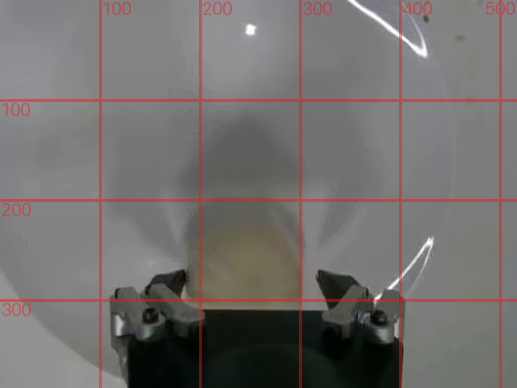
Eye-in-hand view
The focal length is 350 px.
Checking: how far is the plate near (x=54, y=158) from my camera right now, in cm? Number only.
22.2
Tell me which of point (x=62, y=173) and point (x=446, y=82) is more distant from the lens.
point (x=446, y=82)
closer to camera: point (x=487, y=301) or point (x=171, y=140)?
point (x=171, y=140)
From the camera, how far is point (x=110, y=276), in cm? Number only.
23.3
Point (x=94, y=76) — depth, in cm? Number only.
22.5
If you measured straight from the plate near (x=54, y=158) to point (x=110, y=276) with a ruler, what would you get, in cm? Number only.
8.9
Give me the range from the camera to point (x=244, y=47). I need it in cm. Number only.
24.4
